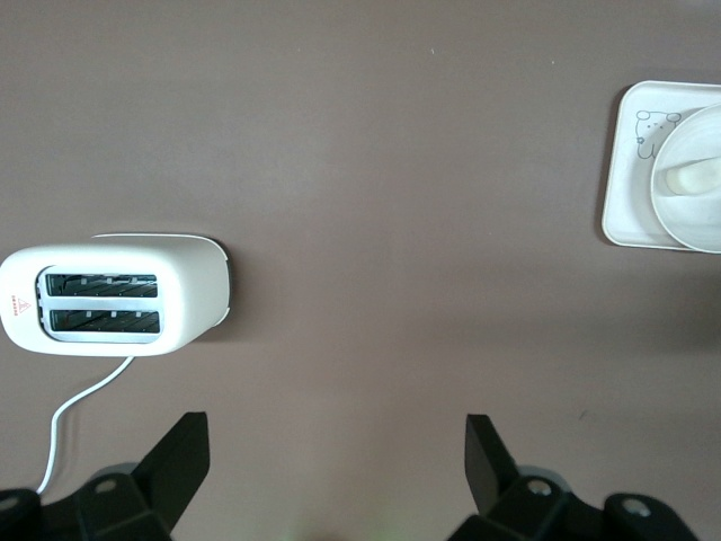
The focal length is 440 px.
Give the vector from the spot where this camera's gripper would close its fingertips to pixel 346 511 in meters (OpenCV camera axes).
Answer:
(-0.018, 0.317, 0.534)

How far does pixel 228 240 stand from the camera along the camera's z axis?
636 mm

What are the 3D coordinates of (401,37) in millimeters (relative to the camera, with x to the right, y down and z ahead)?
(51, -321, 587)

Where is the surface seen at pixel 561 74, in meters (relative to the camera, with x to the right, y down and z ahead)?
(0.269, -0.272, 0.589)

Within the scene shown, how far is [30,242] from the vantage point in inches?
25.33

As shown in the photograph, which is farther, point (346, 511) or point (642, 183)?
point (346, 511)

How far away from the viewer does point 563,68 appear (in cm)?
58.8

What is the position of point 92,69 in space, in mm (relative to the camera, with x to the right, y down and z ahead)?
(-378, -287, 603)

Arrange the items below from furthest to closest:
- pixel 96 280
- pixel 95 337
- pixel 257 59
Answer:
pixel 257 59, pixel 96 280, pixel 95 337

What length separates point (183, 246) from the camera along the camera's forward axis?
556 millimetres

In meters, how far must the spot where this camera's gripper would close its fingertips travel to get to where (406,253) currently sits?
0.48

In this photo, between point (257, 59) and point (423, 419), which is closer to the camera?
point (257, 59)

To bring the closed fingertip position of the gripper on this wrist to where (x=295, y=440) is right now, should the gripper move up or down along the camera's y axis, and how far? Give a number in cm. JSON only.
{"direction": "down", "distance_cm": 19.6}

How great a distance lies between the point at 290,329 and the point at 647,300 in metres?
0.53

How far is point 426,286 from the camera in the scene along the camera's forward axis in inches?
25.14

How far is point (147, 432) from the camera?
0.69m

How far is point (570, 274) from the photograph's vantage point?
0.63 meters

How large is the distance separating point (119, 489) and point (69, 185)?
66.6 cm

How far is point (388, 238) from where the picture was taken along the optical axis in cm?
62.9

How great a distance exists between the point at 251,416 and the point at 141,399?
6.90 inches

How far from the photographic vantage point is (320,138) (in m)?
0.61

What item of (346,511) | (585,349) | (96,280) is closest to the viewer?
(96,280)

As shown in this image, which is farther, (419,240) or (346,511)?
(346,511)

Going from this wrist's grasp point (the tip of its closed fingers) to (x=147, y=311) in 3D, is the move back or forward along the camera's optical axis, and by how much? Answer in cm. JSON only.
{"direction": "forward", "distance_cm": 33.1}

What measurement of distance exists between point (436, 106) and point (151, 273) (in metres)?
0.42

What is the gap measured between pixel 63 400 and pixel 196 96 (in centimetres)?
51.2

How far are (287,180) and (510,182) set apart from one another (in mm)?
315
